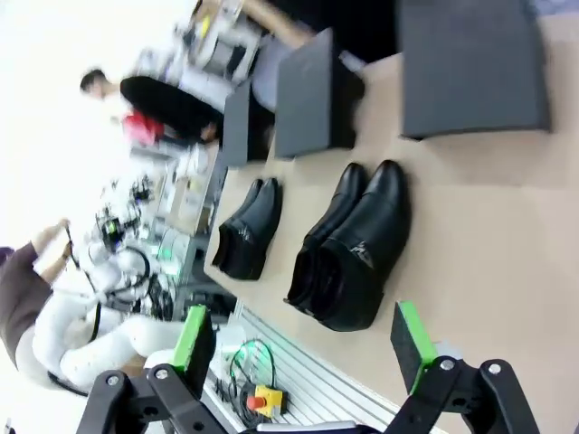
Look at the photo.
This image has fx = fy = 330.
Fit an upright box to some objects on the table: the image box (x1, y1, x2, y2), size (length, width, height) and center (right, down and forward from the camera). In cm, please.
- black leather shoe: [311, 160, 412, 331]; [25.8, 6.8, 9.5]; [11.5, 3.9, 47.0] cm

